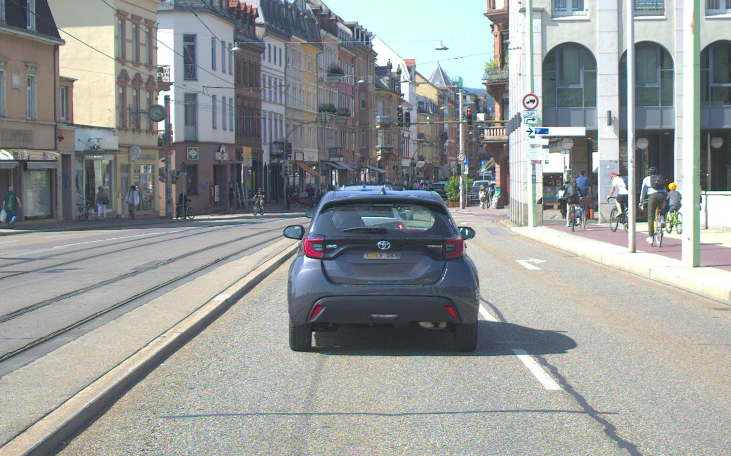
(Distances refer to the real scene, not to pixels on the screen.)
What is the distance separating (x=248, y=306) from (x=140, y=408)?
9.06m

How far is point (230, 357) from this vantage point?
1437cm

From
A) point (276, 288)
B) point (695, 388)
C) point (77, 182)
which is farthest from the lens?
point (77, 182)

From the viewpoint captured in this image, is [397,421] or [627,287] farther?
[627,287]

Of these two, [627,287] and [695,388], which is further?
[627,287]

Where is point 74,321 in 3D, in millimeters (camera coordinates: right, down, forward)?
(-3176, 1016, 17245)

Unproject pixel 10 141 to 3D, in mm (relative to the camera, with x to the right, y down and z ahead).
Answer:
(-14484, -3526, 64386)

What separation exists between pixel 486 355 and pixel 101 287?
10.6 metres

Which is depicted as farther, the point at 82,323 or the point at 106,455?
the point at 82,323

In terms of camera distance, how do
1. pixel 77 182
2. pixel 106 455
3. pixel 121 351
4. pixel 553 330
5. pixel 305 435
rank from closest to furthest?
pixel 106 455, pixel 305 435, pixel 121 351, pixel 553 330, pixel 77 182

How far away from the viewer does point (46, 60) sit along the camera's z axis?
226 feet

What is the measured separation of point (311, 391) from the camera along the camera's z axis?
11.7 m

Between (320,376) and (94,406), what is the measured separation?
2805 millimetres

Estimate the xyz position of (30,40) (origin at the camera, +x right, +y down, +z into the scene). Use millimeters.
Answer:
(-14189, -7886, 66792)

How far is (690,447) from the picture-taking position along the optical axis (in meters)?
9.29

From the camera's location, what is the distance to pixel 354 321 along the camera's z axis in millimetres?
13811

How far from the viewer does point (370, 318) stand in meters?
13.9

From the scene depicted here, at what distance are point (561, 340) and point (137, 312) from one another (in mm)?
5278

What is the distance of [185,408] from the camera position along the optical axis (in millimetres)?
10938

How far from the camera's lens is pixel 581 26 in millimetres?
58563

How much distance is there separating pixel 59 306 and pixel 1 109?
150ft

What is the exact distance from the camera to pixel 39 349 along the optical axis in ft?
47.1

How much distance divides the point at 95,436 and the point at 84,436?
0.07 m
